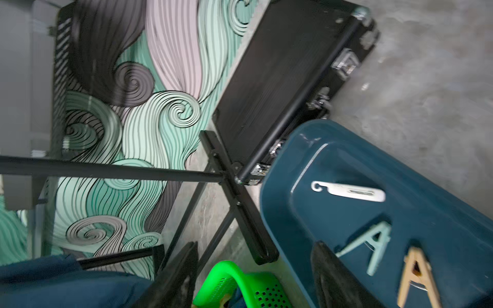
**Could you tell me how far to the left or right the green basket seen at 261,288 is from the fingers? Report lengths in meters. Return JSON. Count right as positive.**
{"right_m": 0.013}

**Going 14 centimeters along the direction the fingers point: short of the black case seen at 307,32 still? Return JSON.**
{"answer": true}

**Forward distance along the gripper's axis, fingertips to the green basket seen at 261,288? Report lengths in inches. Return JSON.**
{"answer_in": 3.2}

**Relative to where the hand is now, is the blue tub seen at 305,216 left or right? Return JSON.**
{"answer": "right"}

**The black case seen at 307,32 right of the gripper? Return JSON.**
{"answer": true}

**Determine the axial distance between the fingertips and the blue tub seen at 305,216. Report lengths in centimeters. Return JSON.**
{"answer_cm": 14.0}

